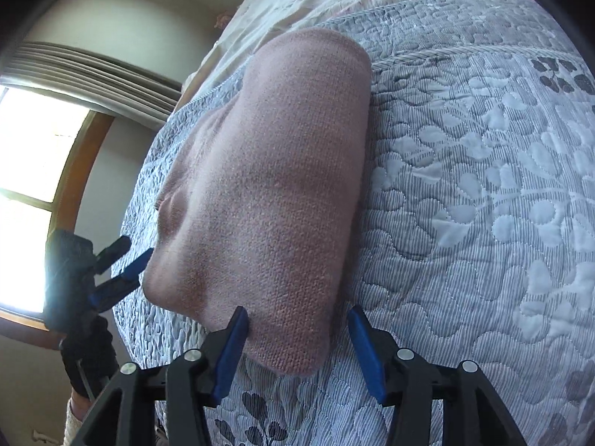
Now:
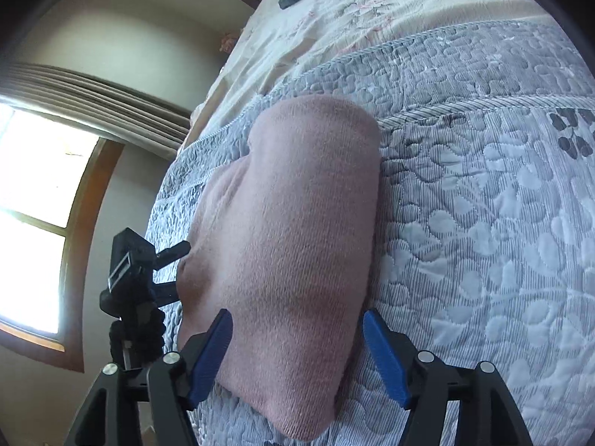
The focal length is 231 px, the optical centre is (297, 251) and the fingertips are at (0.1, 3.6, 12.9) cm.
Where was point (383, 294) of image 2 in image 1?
[376, 202]
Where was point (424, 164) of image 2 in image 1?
[412, 93]
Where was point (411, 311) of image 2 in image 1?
[408, 213]
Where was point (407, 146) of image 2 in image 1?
[395, 81]
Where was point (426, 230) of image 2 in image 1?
[417, 141]
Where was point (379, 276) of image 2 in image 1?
[372, 186]
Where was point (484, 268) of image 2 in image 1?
[481, 171]
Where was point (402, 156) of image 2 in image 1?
[390, 89]
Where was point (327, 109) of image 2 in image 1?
[324, 36]
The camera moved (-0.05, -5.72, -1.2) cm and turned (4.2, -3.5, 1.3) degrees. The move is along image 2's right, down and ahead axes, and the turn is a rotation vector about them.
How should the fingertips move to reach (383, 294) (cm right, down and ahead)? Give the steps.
In image 1: (376, 202)
Lens distortion: too large to triangulate
Depth by eye ≈ 16.3 cm
Right of the camera ≈ 6.5 cm
Down from the camera ≈ 3.3 cm
From the fingertips = (right, down, depth) - fingertips = (6.5, 3.3, 16.3) - (0.1, 3.6, 12.9) = (6.4, -0.3, 3.4) cm
Is that point where the fingertips would close? no
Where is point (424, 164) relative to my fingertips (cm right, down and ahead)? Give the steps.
In image 1: (412, 93)
Lens distortion: too large to triangulate
Depth by eye ≈ 16.3 cm
Right of the camera ≈ 10.8 cm
Down from the camera ≈ -7.4 cm
From the fingertips = (right, down, depth) - fingertips = (10.8, -7.4, 16.3) - (0.1, 3.6, 12.9) = (10.7, -11.0, 3.4) cm
Is that point where the fingertips would close? no
